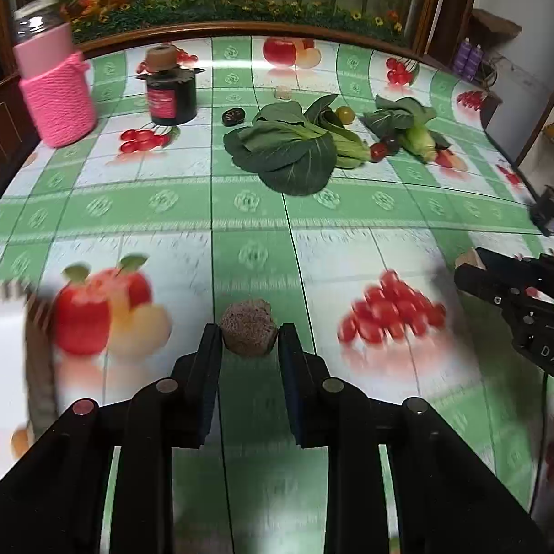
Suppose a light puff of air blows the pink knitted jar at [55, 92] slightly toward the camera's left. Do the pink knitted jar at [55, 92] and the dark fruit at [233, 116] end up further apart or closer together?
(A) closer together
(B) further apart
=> (B) further apart
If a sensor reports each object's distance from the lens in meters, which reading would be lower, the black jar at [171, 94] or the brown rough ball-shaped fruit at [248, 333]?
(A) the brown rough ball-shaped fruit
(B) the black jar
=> (A) the brown rough ball-shaped fruit
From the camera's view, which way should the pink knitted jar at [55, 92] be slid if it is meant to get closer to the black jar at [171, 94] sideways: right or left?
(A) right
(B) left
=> (A) right
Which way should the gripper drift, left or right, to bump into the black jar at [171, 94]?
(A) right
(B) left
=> (B) left
